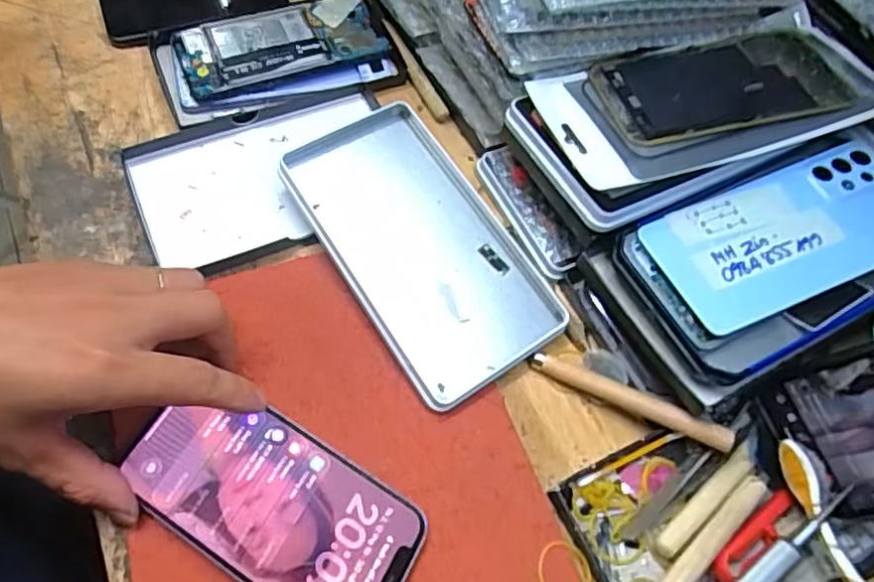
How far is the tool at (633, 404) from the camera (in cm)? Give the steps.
Edge pixels: (531, 360), (734, 445)
Physical size parallel to the image plane ≈ 12.1 cm
Size in the image = √((734 − 531)² + (445 − 360)²) = 220 px
Focal length ≈ 620 px
Distance from the camera = focal length × physical size ÷ size in the image = 620 × 12.1 ÷ 220 = 34.1 cm
